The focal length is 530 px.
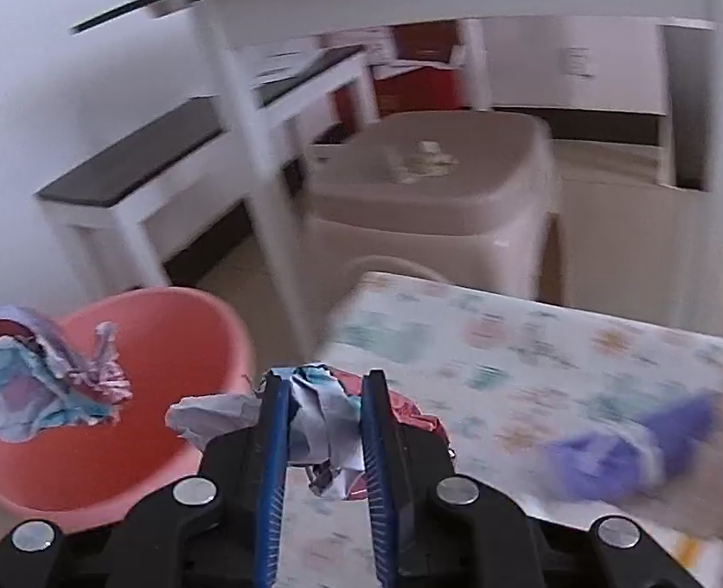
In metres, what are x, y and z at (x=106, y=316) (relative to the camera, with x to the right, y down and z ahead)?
(-0.216, 0.022, 0.419)

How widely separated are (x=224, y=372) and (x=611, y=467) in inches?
10.45

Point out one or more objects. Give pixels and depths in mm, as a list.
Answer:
- purple wrapper (623,447): 235 mm
- floral-clothed table (538,365): 322 mm
- crumpled paper wad (35,384): 193 mm
- pink bin (147,435): 460 mm

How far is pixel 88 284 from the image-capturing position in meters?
1.10

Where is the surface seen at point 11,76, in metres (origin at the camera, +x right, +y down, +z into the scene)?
(-0.714, -0.437, 0.852)

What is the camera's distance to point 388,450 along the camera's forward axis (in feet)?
0.30

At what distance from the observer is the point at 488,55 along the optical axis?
62.42 inches

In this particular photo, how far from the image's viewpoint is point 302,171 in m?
1.74

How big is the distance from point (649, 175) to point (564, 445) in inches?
56.14

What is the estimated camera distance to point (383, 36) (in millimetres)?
1566

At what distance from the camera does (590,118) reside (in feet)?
5.14

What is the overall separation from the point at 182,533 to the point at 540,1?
0.49 meters

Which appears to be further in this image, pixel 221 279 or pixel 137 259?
pixel 221 279

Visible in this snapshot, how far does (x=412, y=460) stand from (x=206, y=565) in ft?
0.13

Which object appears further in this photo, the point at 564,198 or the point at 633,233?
the point at 564,198

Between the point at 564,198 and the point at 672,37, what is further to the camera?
the point at 564,198

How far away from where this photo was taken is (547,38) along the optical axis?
147.2 cm

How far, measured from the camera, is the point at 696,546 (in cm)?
19.0
